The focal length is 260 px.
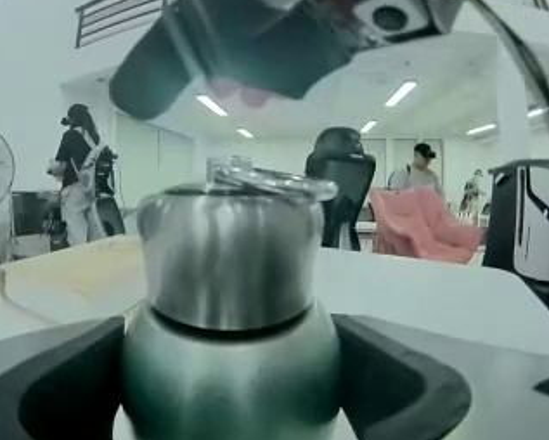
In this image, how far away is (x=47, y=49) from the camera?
2270 mm

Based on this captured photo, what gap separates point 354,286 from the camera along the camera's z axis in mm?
335

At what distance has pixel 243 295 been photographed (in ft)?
0.205

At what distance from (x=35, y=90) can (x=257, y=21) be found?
404.0 cm

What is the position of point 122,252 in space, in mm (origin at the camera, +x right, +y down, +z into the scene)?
(-207, 48, 319)

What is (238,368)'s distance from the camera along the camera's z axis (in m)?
0.062

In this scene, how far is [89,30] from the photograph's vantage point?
2.652 m

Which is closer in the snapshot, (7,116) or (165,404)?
(165,404)

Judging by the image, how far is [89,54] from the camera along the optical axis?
2.632 m

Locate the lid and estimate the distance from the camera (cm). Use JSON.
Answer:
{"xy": [229, 255], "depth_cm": 5.9}

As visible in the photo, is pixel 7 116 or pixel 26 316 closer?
pixel 26 316

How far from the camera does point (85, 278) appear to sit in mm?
214

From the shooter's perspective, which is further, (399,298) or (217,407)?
(399,298)

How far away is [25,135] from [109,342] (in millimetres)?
3836

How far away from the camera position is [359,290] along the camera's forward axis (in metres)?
0.323

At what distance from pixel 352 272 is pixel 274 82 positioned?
1.106ft

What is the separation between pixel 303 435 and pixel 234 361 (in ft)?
0.116

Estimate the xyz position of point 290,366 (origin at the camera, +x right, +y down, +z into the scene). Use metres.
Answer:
(0.005, 0.039, 0.067)
